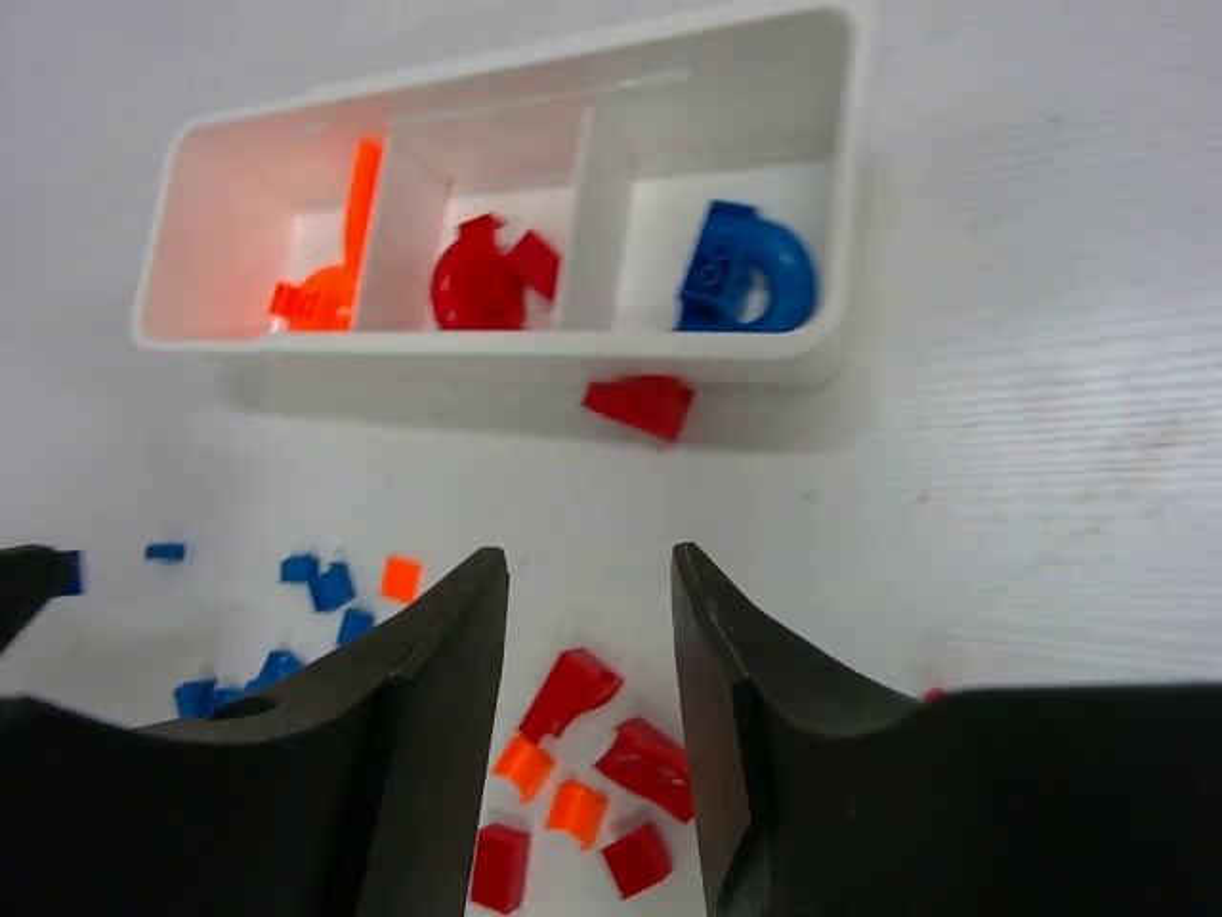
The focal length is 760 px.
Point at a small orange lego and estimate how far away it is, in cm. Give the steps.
Location: (579, 807)
Opposite edges: (555, 802), (599, 824)
Size in the image = sqrt((599 - 555)^2 + (824 - 802)^2) = 49 px
True size: about 1.6 cm
Depth = focal length * true size / size in the image = 760 * 1.6 / 49 = 24.8 cm
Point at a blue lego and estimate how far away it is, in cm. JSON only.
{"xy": [739, 247], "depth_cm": 23.1}
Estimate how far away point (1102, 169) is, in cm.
21.3
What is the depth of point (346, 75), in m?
0.362
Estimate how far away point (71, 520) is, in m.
0.406
